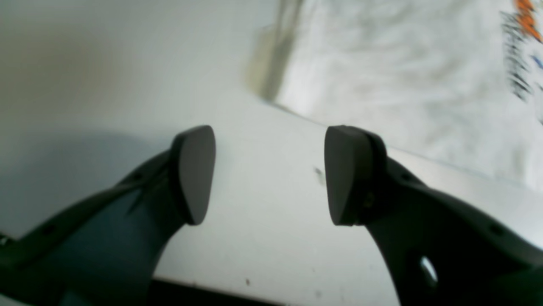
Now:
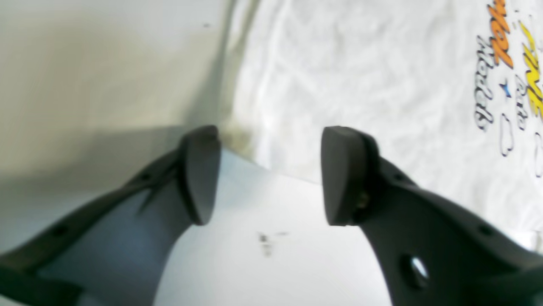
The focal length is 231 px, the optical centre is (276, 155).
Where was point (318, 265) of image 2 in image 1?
hidden
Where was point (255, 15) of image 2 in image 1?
[298, 16]
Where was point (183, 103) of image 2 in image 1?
[255, 78]
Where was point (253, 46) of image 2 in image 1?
[298, 37]
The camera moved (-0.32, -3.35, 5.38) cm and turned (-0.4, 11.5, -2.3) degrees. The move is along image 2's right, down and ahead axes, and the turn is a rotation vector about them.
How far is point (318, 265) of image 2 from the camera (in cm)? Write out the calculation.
Match in image 1: hidden, so can't triangulate
Estimated depth ≈ 12.9 cm
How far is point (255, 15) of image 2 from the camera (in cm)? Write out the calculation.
Match in image 1: (298, 16)
Lens distortion: small
Corrected for the turn = (298, 16) rotated by (0.4, -11.5, 2.3) degrees = (257, 14)
Shift in x = 257 − 255 = 2 px, too small to triangulate
Estimated depth ≈ 12.1 cm
